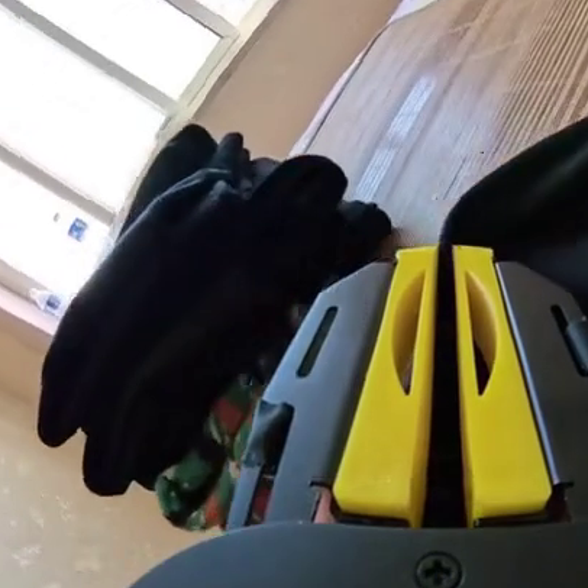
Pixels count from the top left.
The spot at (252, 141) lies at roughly 1240 millimeters from the camera.
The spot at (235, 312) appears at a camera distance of 311 millimeters.
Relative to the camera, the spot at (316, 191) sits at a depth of 312 millimeters.
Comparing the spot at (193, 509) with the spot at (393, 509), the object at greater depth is the spot at (193, 509).
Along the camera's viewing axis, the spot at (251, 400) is 342 millimeters out.
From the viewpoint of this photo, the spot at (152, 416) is 330 millimeters away.
